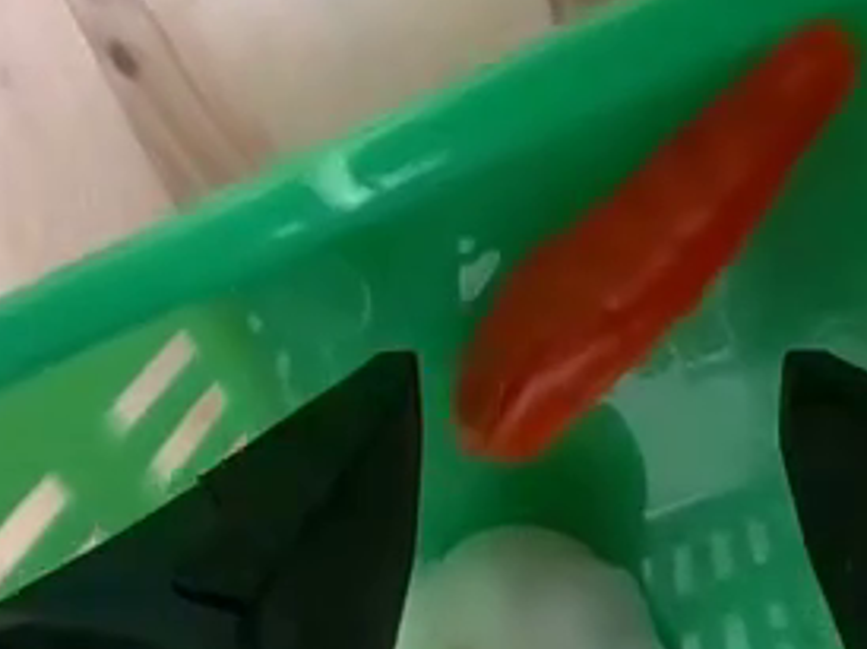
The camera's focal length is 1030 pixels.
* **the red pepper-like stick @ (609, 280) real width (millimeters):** 14
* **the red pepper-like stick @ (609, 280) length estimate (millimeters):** 57
